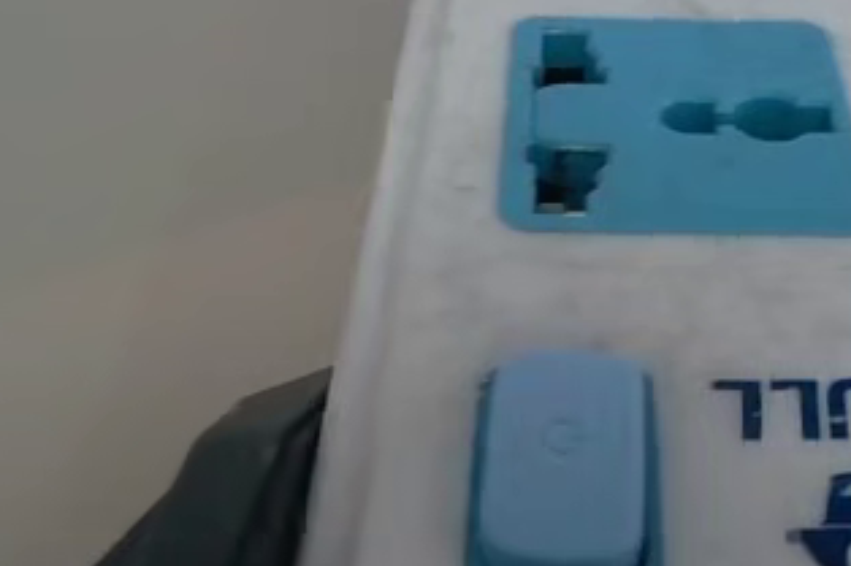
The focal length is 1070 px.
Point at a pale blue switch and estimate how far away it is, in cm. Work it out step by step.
Position in the image: (567, 475)
Edge pixels: (472, 479), (657, 479)
Size in pixels = 657 - 472 = 185 px
Real size ≈ 1.2 cm
Depth = focal length × real size / size in pixels = 1070 × 1.2 / 185 = 6.9 cm
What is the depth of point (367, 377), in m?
0.076
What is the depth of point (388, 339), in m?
0.078
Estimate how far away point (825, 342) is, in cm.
7.7
